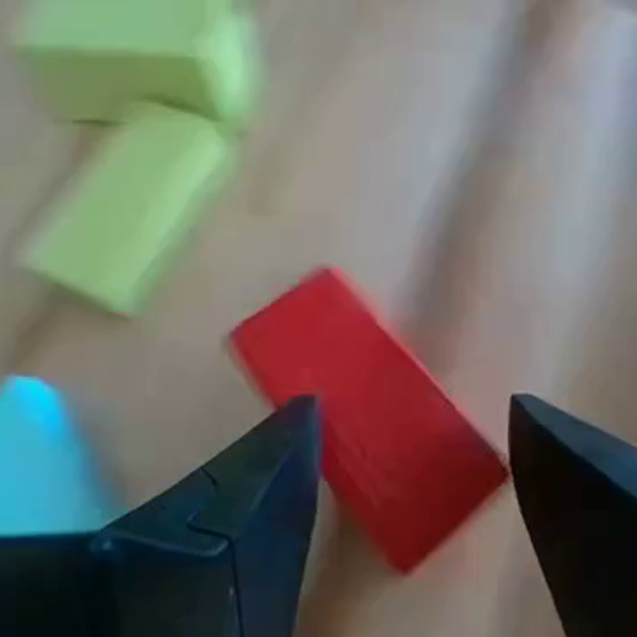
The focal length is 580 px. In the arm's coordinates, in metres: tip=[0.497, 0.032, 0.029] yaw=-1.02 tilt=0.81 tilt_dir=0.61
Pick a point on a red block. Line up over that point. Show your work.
Red block: at (413, 468)
Going straight down, the gripper lands at: (421, 422)
Error right in the picture ≈ -0.002 m
Error up in the picture ≈ -0.008 m
Picture right, in the arm's axes = (cos(yaw), sin(yaw)) = (cos(-1.02), sin(-1.02)) = (0.523, -0.852)
Picture up, in the arm's axes = (-sin(yaw), cos(yaw)) = (0.852, 0.523)
Move = error right × picture right + error up × picture up = -0.002 × (0.523, -0.852) + (-0.008) × (0.852, 0.523) = (-0.008, -0.002) m
Target = tip + move = (0.497, 0.032) + (-0.008, -0.002) = (0.489, 0.030) m
Distance to move = √((-0.008)² + (-0.002)²) = 0.008 m
Lined up before the move (within 0.02 m)? 0.008 < 0.02, so yes
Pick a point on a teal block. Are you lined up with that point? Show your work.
Teal block: at (7, 475)
Going straight down, the gripper lands at: (421, 422)
Error right in the picture ≈ -0.090 m
Error up in the picture ≈ -0.007 m
Picture right, in the arm's axes = (cos(yaw), sin(yaw)) = (cos(-1.02), sin(-1.02)) = (0.523, -0.852)
Picture up, in the arm's axes = (-sin(yaw), cos(yaw)) = (0.852, 0.523)
Move = error right × picture right + error up × picture up = -0.090 × (0.523, -0.852) + (-0.007) × (0.852, 0.523) = (-0.053, 0.073) m
Target = tip + move = (0.497, 0.032) + (-0.053, 0.073) = (0.444, 0.105) m
Distance to move = √((-0.053)² + 0.073²) = 0.090 m
Lined up (within 0.02 m)? 0.090 ≥ 0.02, so no
